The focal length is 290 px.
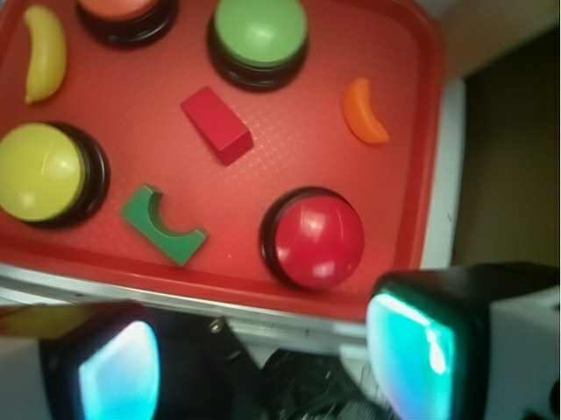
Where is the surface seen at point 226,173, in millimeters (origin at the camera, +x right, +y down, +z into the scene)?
(-34, -35, 249)

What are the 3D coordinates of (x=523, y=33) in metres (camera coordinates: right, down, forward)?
(0.202, -0.142, 0.195)

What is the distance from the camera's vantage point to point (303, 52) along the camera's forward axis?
244mm

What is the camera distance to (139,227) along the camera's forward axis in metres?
0.222

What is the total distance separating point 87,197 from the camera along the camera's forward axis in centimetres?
22.0

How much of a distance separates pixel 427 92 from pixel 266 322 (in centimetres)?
25.4

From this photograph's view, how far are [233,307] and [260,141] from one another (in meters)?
0.143

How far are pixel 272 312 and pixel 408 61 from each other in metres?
0.269

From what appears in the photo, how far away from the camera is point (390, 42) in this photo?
10.59 inches

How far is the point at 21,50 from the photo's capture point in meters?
0.230

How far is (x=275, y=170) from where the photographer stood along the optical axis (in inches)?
9.98

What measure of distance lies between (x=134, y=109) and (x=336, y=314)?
24.3 cm

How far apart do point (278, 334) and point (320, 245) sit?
0.085 metres

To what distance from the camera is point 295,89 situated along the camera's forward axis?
0.257 m

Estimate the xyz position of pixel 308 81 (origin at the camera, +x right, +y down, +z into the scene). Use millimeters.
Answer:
(38, -120, 259)

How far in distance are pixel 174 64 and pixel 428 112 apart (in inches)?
9.10

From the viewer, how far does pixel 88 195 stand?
221 millimetres

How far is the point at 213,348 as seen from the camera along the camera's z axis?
22.3cm

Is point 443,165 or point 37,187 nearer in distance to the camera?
point 37,187
